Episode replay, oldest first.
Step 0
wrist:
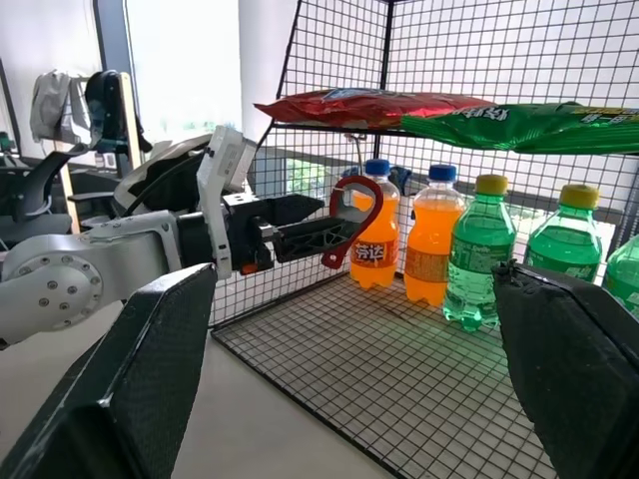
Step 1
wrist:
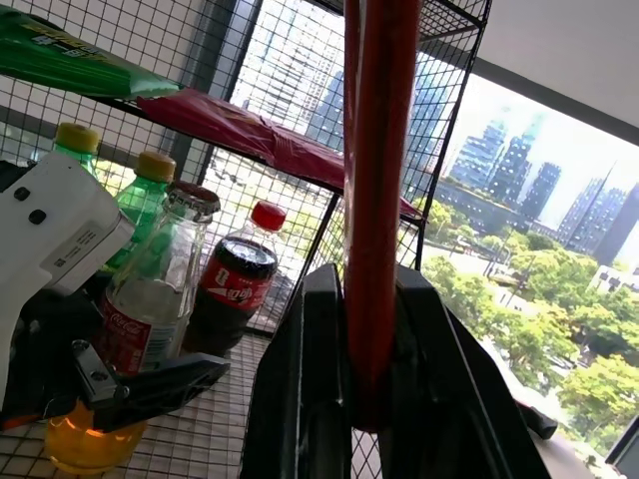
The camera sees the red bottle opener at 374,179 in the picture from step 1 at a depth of 6 cm.
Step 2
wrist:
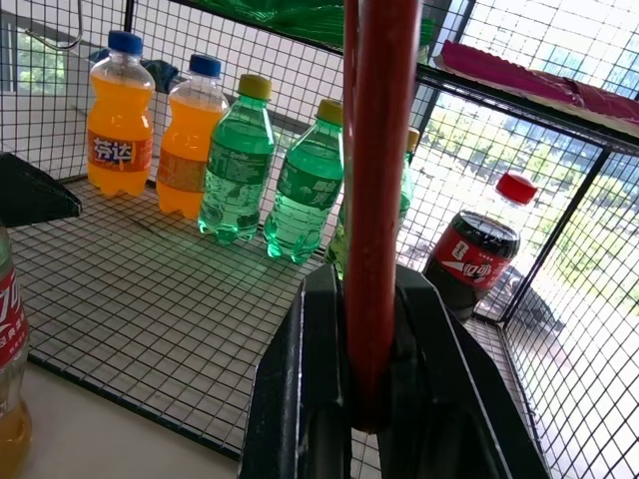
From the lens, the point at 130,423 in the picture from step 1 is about 21 cm away.
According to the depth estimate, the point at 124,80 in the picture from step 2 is 38 cm from the camera.
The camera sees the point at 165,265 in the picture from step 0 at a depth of 30 cm.
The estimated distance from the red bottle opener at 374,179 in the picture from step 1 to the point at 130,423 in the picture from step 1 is 21 cm.
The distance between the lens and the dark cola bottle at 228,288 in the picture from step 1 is 34 cm.
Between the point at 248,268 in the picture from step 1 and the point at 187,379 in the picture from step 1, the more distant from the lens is the point at 248,268 in the picture from step 1.
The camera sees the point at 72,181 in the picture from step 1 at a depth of 15 cm.
